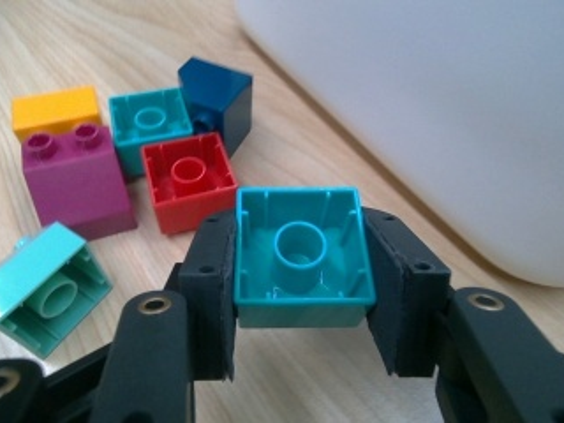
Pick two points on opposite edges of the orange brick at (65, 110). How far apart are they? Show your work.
Actual size ≈ 3.2 cm
Opposite edges: (13, 119), (98, 105)
Size in pixels = sqrt((98 - 13)^2 + (119 - 105)^2) = 86 px
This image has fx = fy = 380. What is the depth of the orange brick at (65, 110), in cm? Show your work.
Distance from the camera = focal length * actual size / size in pixels = 380 * 3.2 / 86 = 14.1 cm
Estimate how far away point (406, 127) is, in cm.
14.8
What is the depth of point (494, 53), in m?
0.11
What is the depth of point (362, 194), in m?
0.17
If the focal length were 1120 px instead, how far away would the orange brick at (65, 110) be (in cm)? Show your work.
Distance from the camera = focal length * actual size / size in pixels = 1120 * 3.2 / 86 = 41.7 cm
